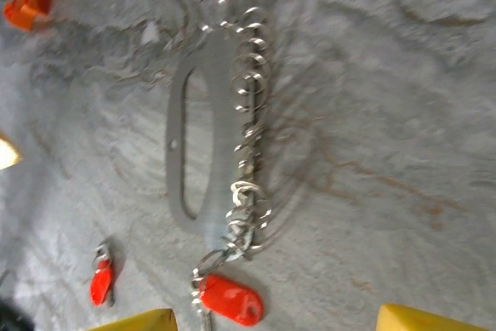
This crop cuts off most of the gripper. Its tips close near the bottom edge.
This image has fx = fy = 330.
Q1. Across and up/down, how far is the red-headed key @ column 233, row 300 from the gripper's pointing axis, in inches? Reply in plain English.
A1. The in-plane displacement from the gripper axis to the red-headed key @ column 233, row 300 amounts to 1 inch to the left and 3 inches down.

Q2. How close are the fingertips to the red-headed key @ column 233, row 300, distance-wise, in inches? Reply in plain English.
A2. The distance separating the red-headed key @ column 233, row 300 from the fingertips is 4 inches.

